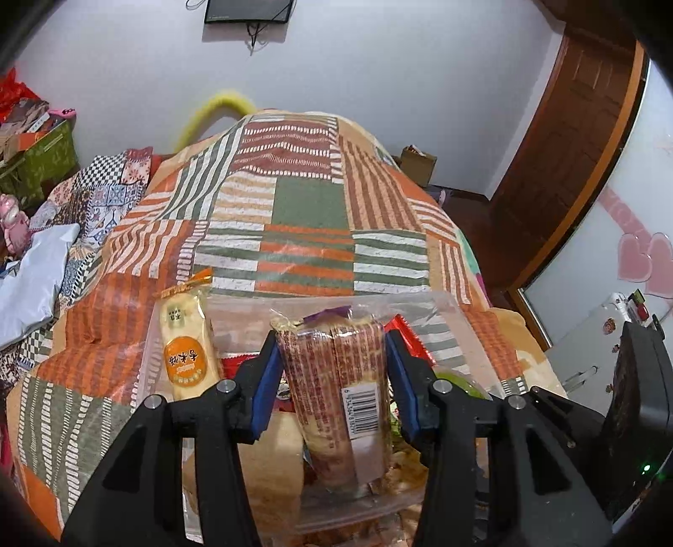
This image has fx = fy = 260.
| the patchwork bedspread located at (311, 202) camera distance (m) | 0.38 |
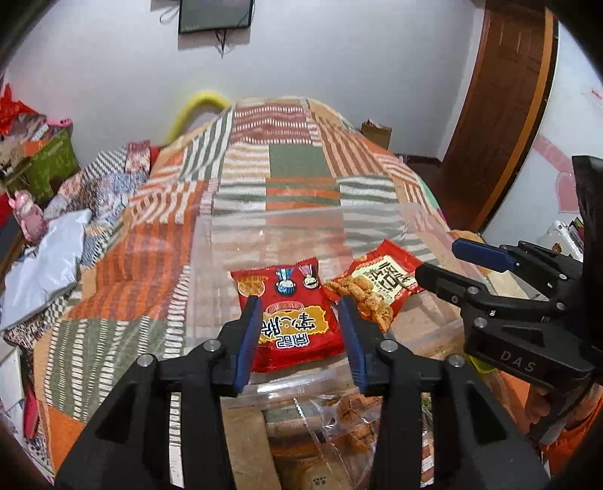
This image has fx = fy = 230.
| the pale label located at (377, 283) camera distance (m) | 0.21 |
